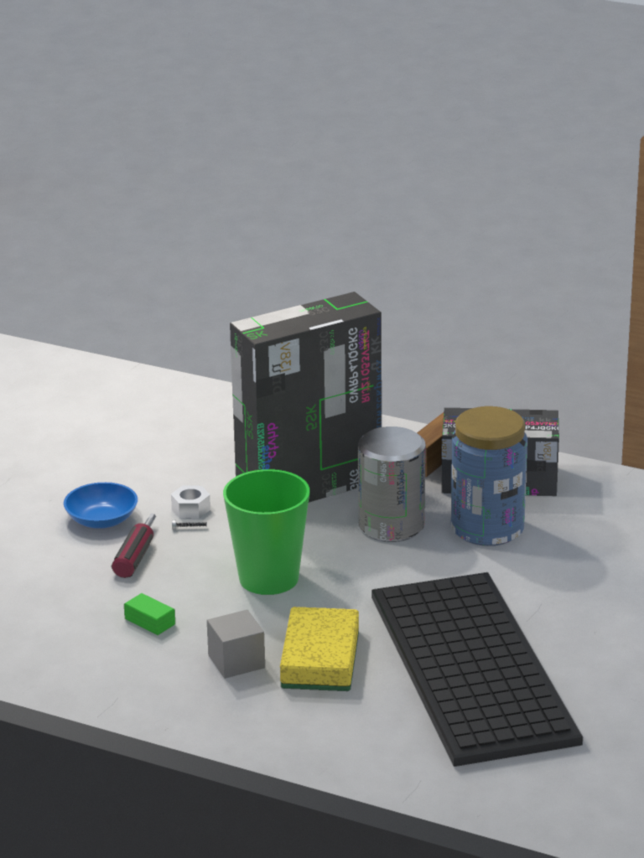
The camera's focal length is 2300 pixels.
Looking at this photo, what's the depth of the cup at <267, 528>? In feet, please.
7.9

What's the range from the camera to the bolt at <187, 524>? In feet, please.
8.5

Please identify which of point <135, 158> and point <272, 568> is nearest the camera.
point <272, 568>

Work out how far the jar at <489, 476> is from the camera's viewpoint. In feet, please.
8.2

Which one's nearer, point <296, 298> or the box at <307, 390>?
box at <307, 390>

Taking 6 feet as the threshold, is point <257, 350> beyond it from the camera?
yes

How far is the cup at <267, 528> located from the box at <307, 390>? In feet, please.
0.7

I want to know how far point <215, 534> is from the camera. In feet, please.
8.4

